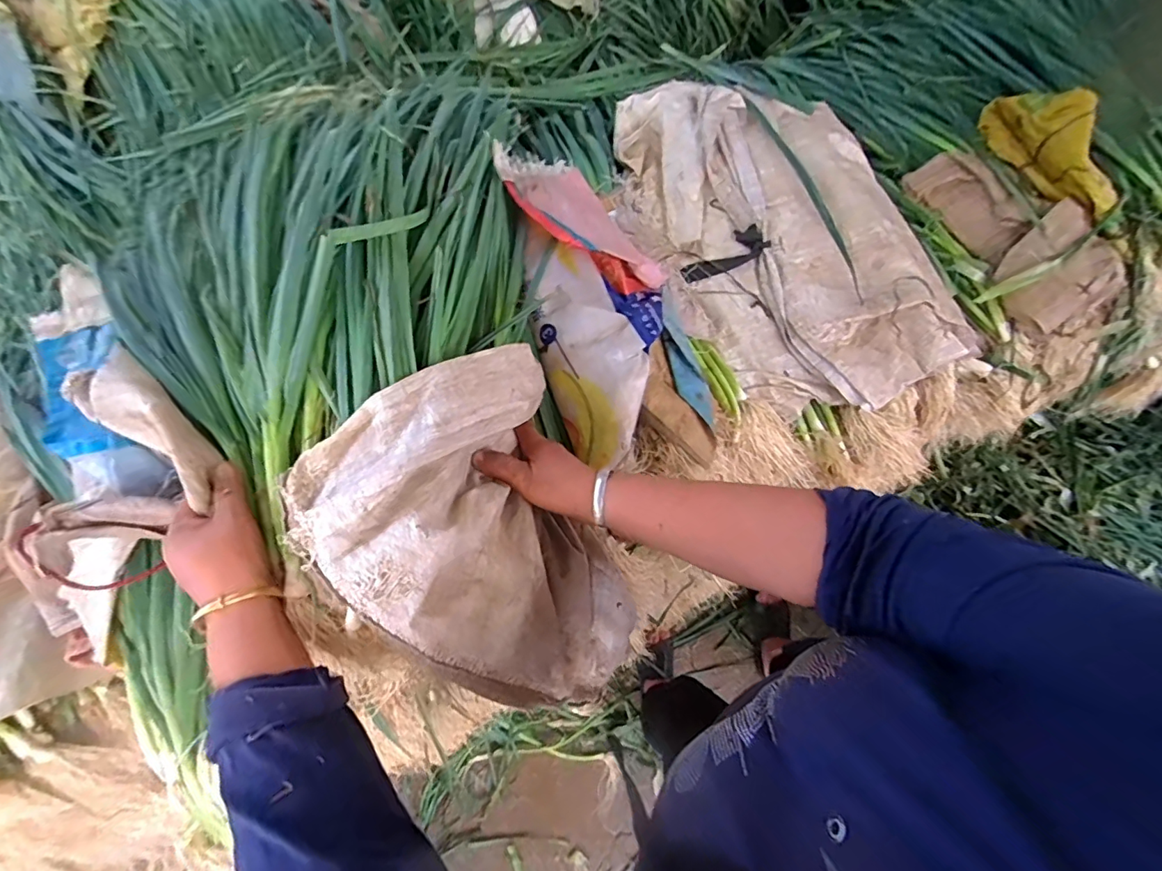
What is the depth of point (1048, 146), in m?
0.66
